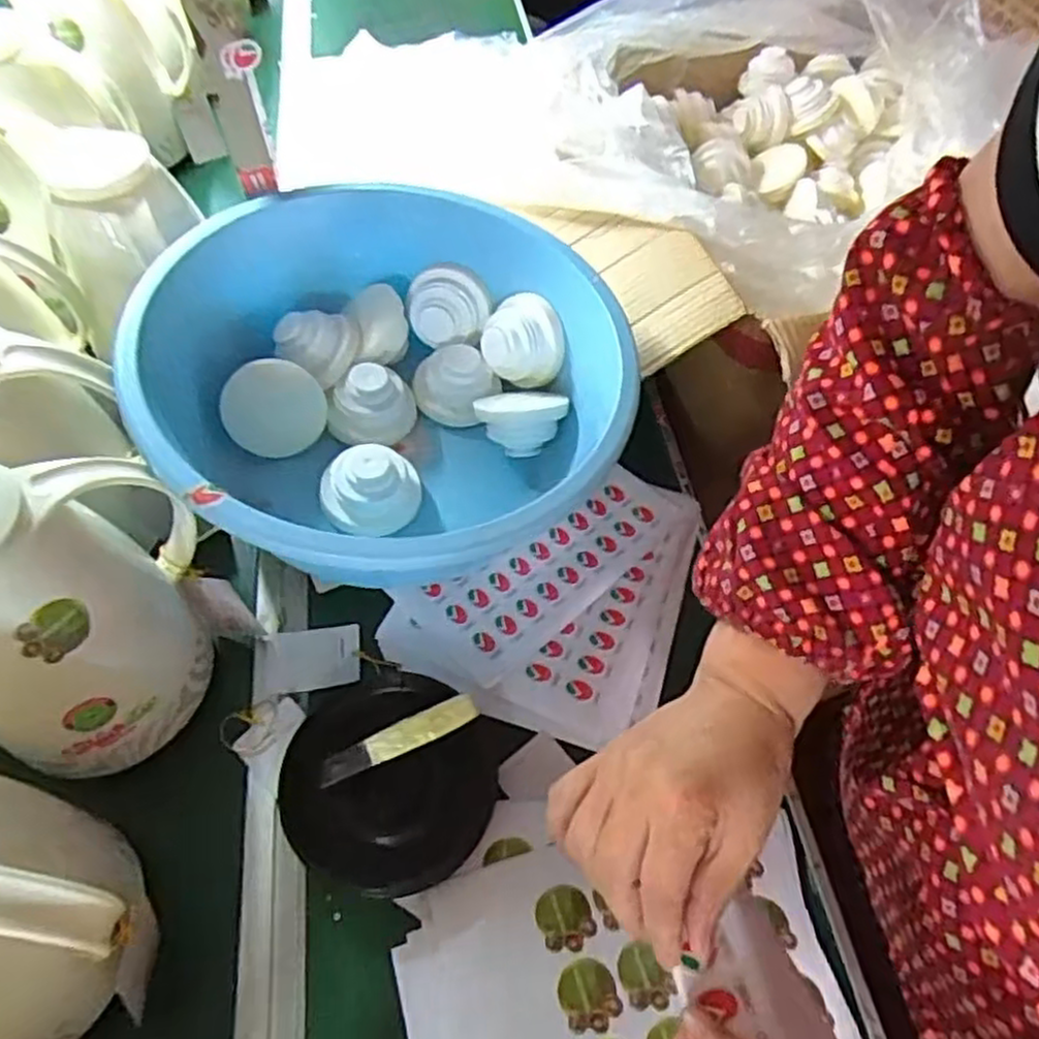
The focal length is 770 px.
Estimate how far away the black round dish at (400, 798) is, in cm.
50.8
